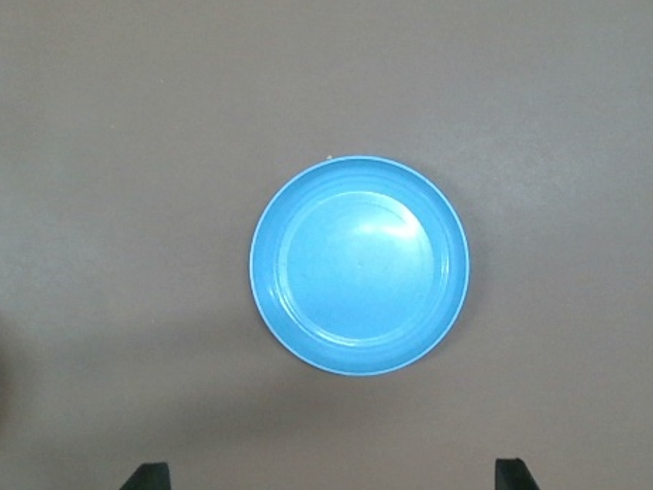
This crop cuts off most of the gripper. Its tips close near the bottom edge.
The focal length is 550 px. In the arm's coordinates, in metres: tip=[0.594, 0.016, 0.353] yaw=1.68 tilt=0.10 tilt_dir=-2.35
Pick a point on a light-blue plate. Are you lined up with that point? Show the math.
Light-blue plate: pixel (361, 262)
Where the gripper would land: (377, 320)
Offset right in the picture ≈ -0.014 m
Offset up in the picture ≈ 0.053 m
Picture right, in the arm's axes = (cos(yaw), sin(yaw)) = (cos(1.68), sin(1.68)) = (-0.109, 0.994)
Picture up, in the arm's axes = (-sin(yaw), cos(yaw)) = (-0.994, -0.109)
Move = offset right × picture right + offset up × picture up = -0.014 × (-0.109, 0.994) + 0.053 × (-0.994, -0.109) = (-0.051, -0.020) m
Goal = tip + move = (0.594, 0.016) + (-0.051, -0.020) = (0.543, -0.004) m
Length of the move = √((-0.051)² + (-0.020)²) = 0.055 m
Lined up (within 0.02 m)? 0.055 ≥ 0.02, so no
